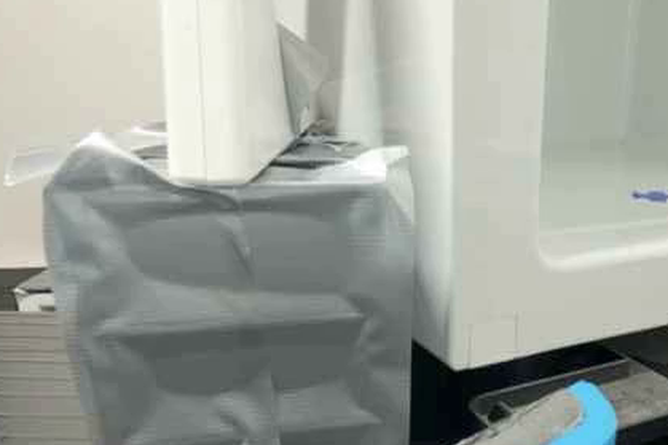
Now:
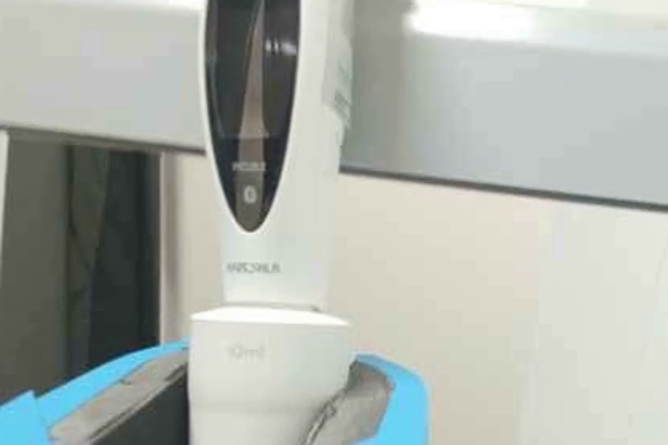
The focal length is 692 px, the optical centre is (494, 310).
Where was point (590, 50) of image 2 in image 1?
out of view
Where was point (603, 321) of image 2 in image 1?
out of view
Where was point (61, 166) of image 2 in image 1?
out of view
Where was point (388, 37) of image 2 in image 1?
out of view
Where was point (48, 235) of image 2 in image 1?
out of view
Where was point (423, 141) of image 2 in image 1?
out of view
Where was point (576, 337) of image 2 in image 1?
out of view
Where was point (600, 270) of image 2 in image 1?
out of view
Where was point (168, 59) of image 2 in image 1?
out of view
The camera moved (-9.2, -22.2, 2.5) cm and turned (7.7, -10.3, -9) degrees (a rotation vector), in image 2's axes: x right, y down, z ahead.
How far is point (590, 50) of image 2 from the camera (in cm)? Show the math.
Same point in image 1: out of view, so can't triangulate
Depth by eye ≈ 18.6 cm
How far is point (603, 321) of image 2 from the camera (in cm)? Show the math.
Same point in image 1: out of view, so can't triangulate
Depth by eye ≈ 38.6 cm
